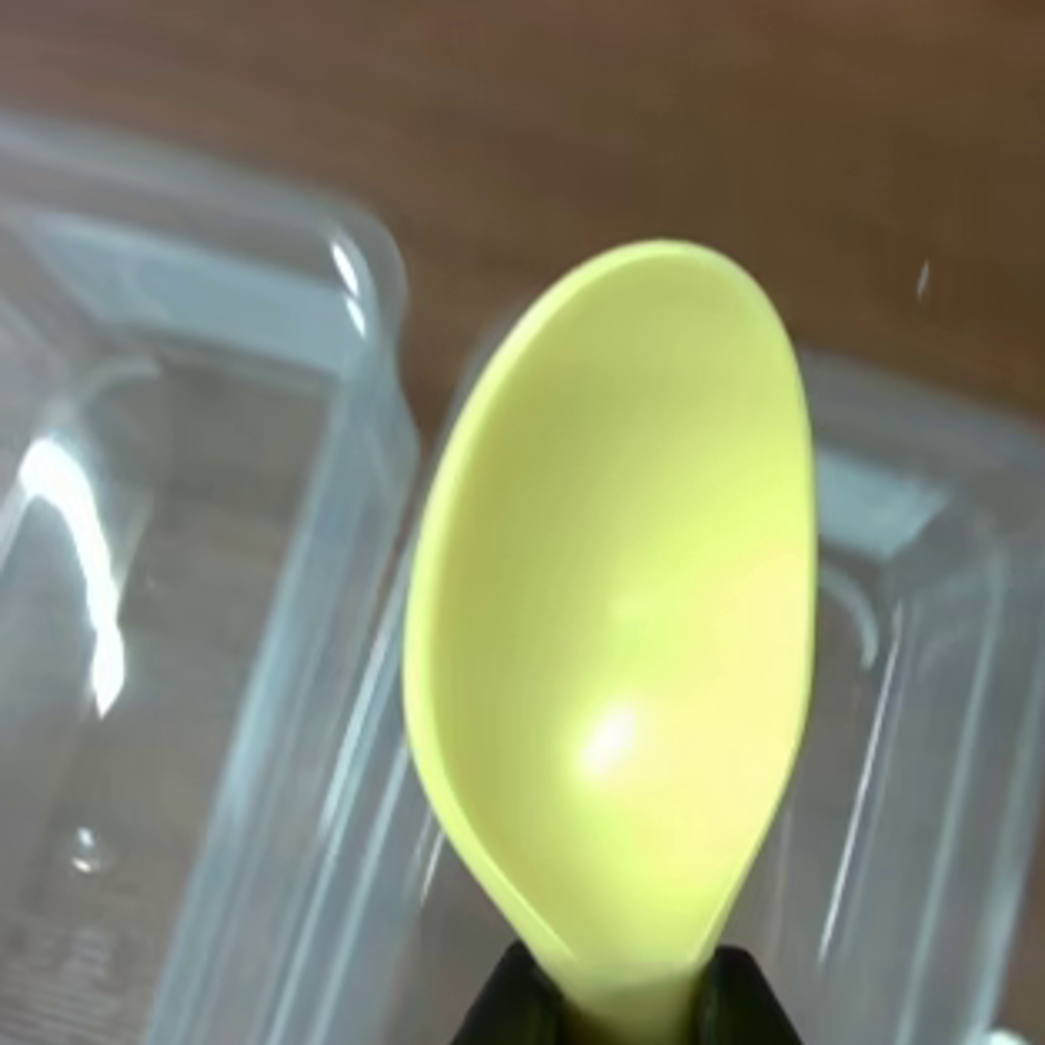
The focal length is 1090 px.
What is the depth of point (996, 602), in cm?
24.0
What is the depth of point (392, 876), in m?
0.300
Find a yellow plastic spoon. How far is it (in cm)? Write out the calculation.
Position in the image: (615, 565)
Endpoints: (404, 705), (800, 731)
Span in pixels = sqrt((800 - 404)^2 + (731 - 705)^2) = 397 px
Actual span: about 3.2 cm
Distance = focal length * actual span / span in pixels = 1090 * 3.2 / 397 = 8.8 cm
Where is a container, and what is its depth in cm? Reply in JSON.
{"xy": [38, 933], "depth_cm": 29.5}
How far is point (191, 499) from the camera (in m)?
0.316
